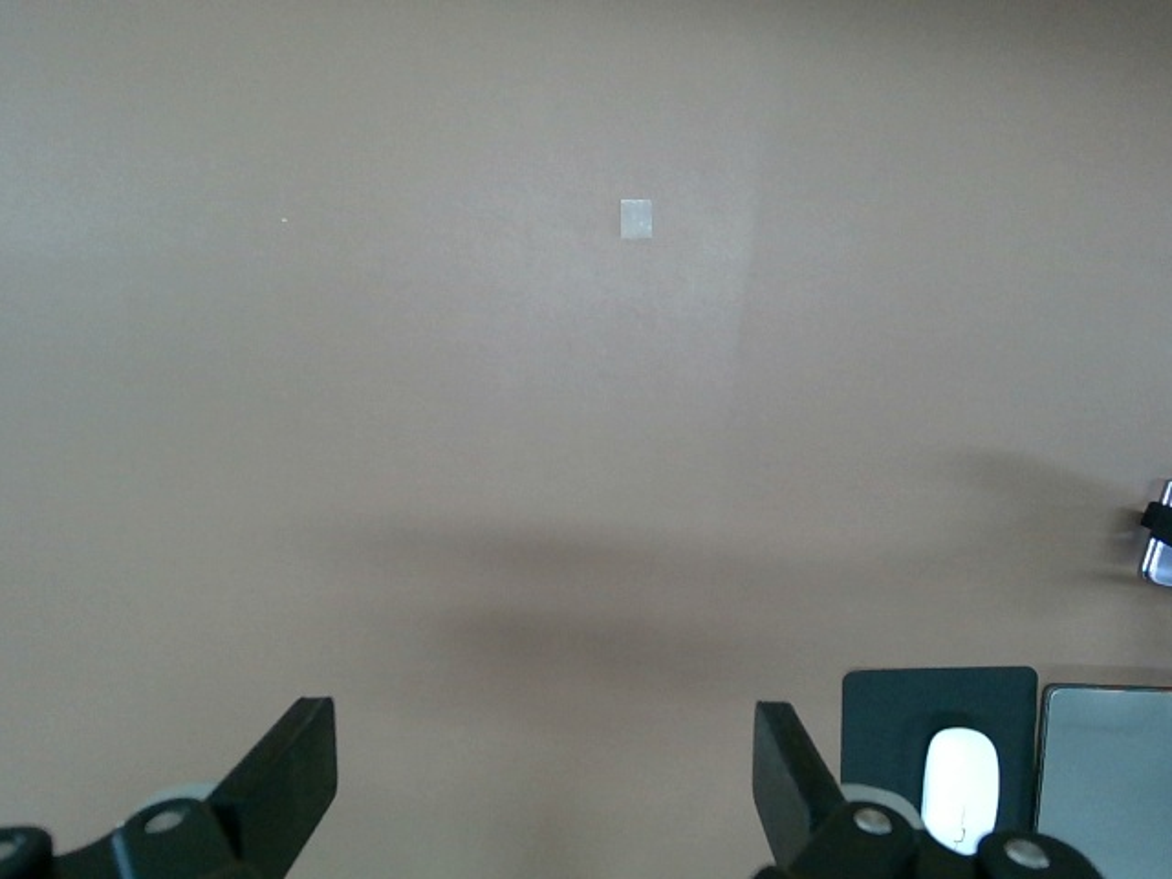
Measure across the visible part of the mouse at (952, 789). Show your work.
True size ≈ 6.1 cm
Opposite edges: (924, 787), (999, 793)
Size in the image = √((999 − 924)² + (793 − 787)²) = 75 px
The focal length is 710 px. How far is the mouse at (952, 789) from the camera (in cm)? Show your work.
Distance = focal length × true size ÷ size in the image = 710 × 6.1 ÷ 75 = 57.7 cm
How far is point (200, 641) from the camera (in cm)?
59.8
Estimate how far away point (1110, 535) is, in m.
0.572
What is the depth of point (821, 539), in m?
0.578
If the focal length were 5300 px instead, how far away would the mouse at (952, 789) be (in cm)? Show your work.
Distance = focal length × true size ÷ size in the image = 5300 × 6.1 ÷ 75 = 431.1 cm
